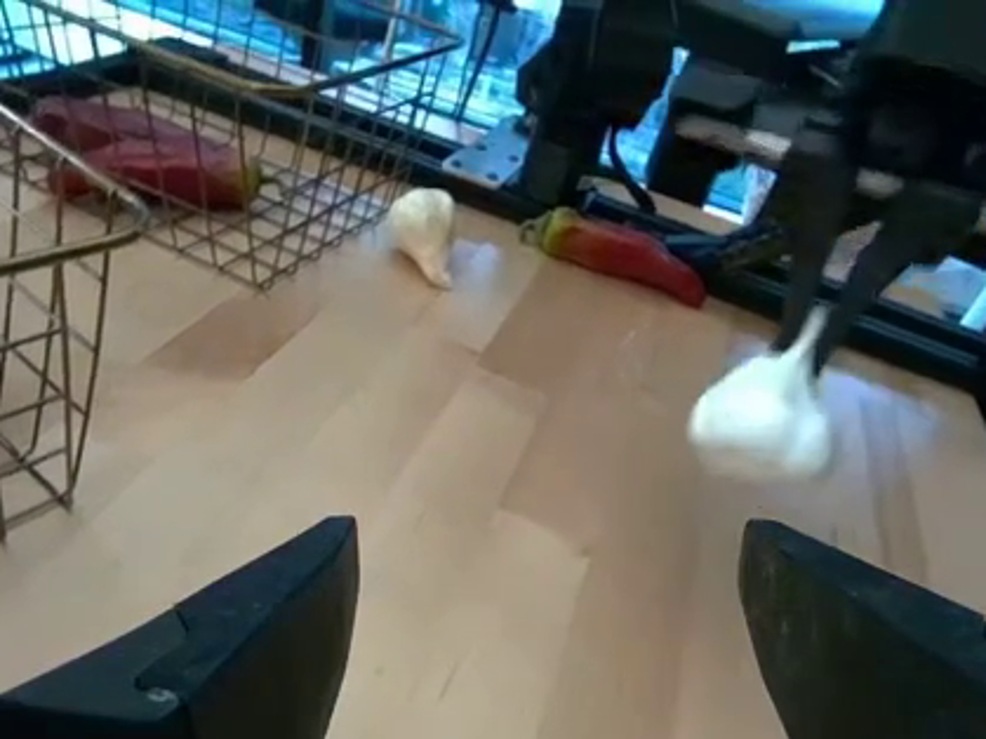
Q: What gripper opening do I need for the white garlic bulb at (422, 215)? In millimetres, please.
A: 39mm
